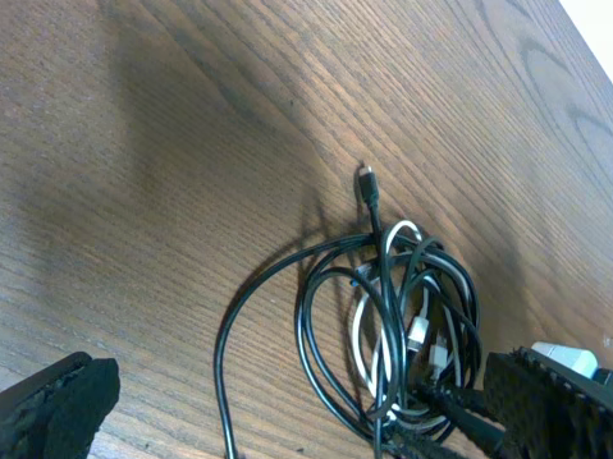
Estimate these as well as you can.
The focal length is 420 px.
Of the point at [396, 50] and the point at [132, 152], which has the smaller depth?
=> the point at [132, 152]
Is the point at [497, 40] further back in the scene than the point at [278, 140]?
=> yes
Depth to the point at [67, 289], please.
=> 0.179 m
Estimate how far the point at [67, 289] lies from the point at [406, 26] in the physical scene.
=> 0.285 m
Is the point at [104, 30] nearer to the point the photo was taken from than the point at [406, 26]?
=> yes
